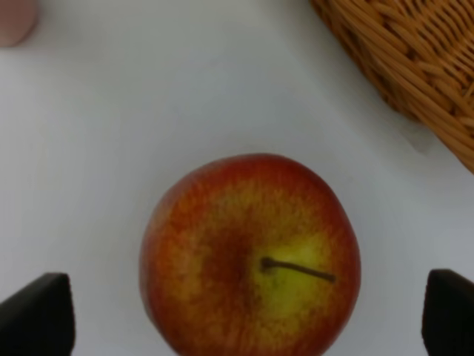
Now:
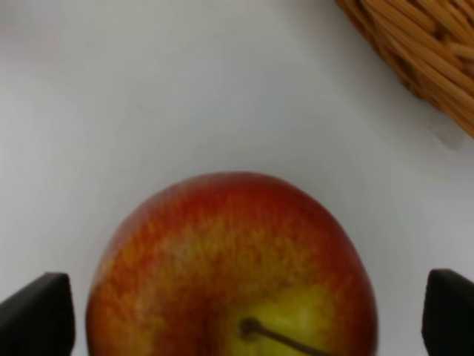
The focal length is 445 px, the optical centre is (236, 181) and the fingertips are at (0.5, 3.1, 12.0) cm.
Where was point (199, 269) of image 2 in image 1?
[236, 215]
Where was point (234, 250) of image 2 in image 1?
[261, 203]
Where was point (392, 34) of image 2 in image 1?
[375, 53]
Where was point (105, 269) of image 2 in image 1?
[163, 217]
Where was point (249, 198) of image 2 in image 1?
[273, 168]
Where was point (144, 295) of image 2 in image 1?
[196, 231]
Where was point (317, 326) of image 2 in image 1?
[317, 262]
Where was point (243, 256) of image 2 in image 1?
[267, 208]
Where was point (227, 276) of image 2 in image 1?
[255, 222]
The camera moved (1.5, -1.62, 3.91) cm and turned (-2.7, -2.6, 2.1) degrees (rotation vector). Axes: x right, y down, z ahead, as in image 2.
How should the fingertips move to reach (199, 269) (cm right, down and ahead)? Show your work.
In image 1: (236, 215)
Lens distortion: small
Corrected for the turn = (236, 215) rotated by (2.7, 2.6, -2.1) degrees = (257, 194)
Parallax in y = 194 − 269 = -75 px
Pixels from centre = 194 − 181 = 13 px
Depth = (focal length × move down − pixels from centre × move ahead) / parallax = (445 × (-1.62) − 13 × 3.91) / (-75) = (-720.9 − 50.83) / (-75) = -771.73 / (-75) = 10.3 cm
Right of the camera = (x − centre x) × depth / focal length = (199 − 236) × 10.3 / 445 = -0.9 cm
Down from the camera = (y − centre y) × depth / focal length = (269 − 181) × 10.3 / 445 = 2.0 cm
Offset = (right, down, depth) − fingertips = (-0.9, 2.0, 10.3) − (0.5, 3.1, 12.0) = (-1.4, -1.1, -1.7) cm
Would the fingertips close on that exact spot? maybe
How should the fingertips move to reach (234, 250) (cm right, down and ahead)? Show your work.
In image 1: (261, 203)
Lens distortion: small
Corrected for the turn = (261, 203) rotated by (2.7, 2.6, -2.1) degrees = (282, 181)
Parallax in y = 181 − 250 = -69 px
Pixels from centre = 181 − 181 = 0 px
Depth = (focal length × move down − pixels from centre × move ahead) / parallax = (445 × (-1.62) − 0 × 3.91) / (-69) = (-720.9 − 0) / (-69) = -720.9 / (-69) = 10.4 cm
Right of the camera = (x − centre x) × depth / focal length = (234 − 236) × 10.4 / 445 = 0.0 cm
Down from the camera = (y − centre y) × depth / focal length = (250 − 181) × 10.4 / 445 = 1.6 cm
Offset = (right, down, depth) − fingertips = (0.0, 1.6, 10.4) − (0.5, 3.1, 12.0) = (-0.5, -1.5, -1.6) cm
Would the fingertips close on that exact spot? no
